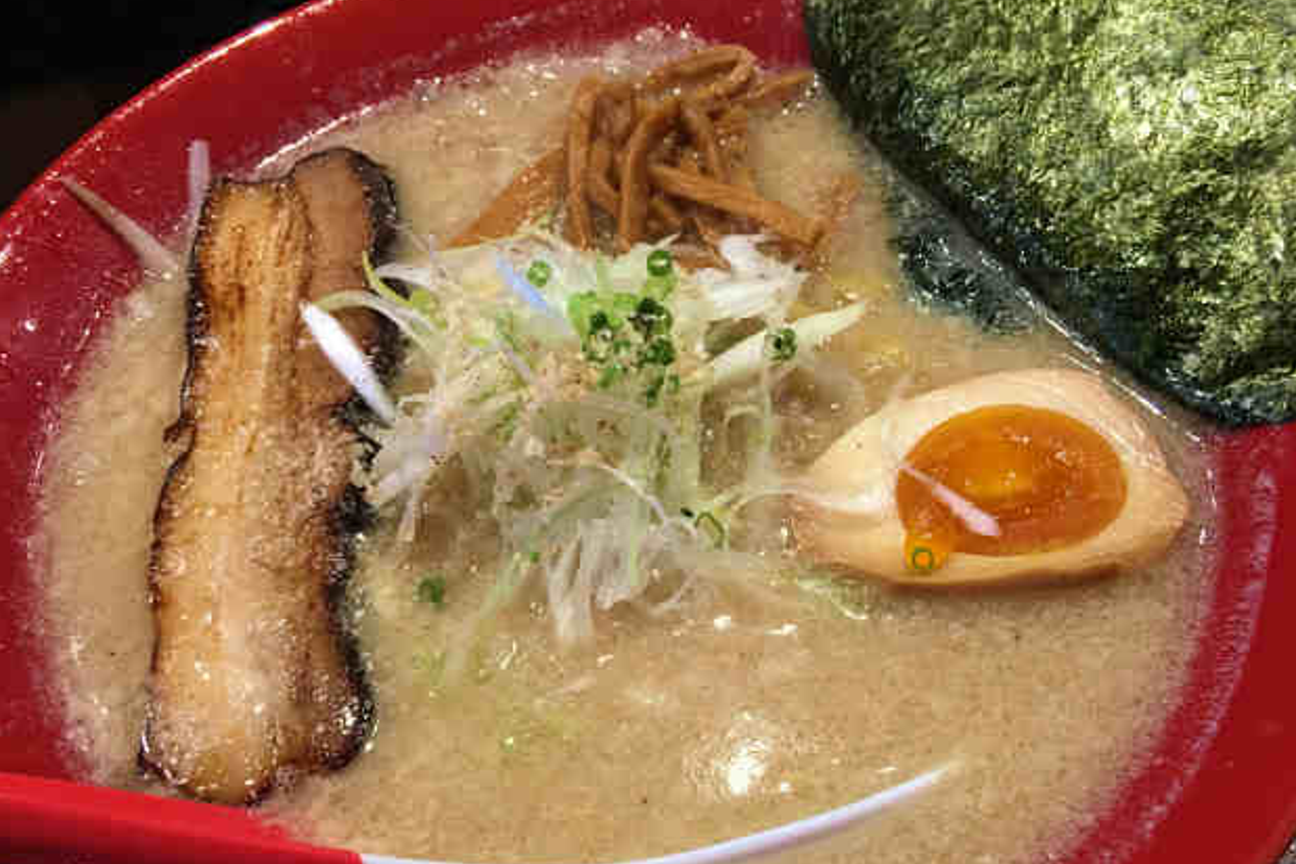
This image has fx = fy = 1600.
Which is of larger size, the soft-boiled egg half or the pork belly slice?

The pork belly slice

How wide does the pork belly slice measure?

1.2 inches

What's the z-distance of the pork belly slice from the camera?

9.8 inches

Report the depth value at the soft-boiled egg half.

9.5 inches

